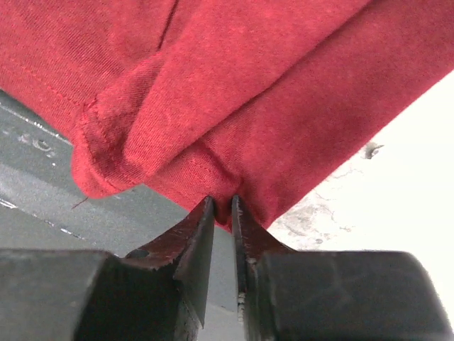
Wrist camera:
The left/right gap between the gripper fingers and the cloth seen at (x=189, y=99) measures 1 centimetre to the left.
